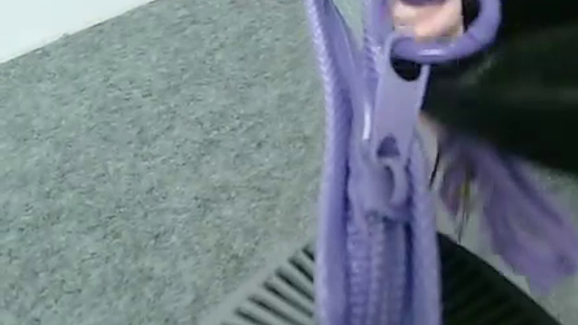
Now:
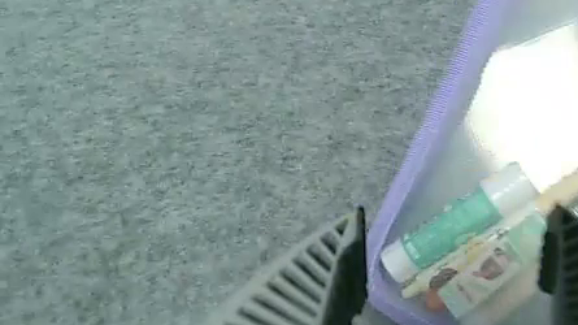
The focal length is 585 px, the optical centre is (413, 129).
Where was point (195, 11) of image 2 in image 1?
[22, 122]
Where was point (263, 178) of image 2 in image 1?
[139, 264]
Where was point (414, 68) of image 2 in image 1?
[262, 100]
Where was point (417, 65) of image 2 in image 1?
[264, 96]
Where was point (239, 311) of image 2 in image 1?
on the gripper
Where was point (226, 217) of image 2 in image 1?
[113, 316]
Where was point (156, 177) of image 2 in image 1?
[29, 304]
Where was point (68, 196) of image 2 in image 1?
out of view
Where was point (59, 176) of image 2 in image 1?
out of view
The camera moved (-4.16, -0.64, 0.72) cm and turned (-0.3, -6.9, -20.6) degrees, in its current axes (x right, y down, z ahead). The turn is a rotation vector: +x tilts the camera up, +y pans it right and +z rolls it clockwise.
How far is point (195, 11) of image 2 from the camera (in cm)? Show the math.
Same point in image 1: (22, 122)
Lens distortion: small
Without the rotation = (22, 122) rotated by (0.3, 6.9, 20.6) degrees = (141, 3)
Shift in x = 141 - 195 = -54 px
Pixels from centre = 141 - 413 = -272 px
Depth = (focal length * move right - pixels from centre * move ahead) / shift = (585 * (-4.16) - (-272) * 0.72) / (-54) = (-2433.6 - (-195.84)) / (-54) = -2237.76 / (-54) = 41.4 cm
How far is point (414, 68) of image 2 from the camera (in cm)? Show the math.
Same point in image 1: (262, 100)
Lens distortion: small
Without the rotation = (262, 100) rotated by (0.3, 6.9, 20.6) degrees = (353, 60)
Shift in x = 353 - 414 = -61 px
Pixels from centre = 353 - 413 = -60 px
Depth = (focal length * move right - pixels from centre * move ahead) / shift = (585 * (-4.16) - (-60) * 0.72) / (-61) = (-2433.6 - (-43.2)) / (-61) = -2390.4 / (-61) = 39.2 cm
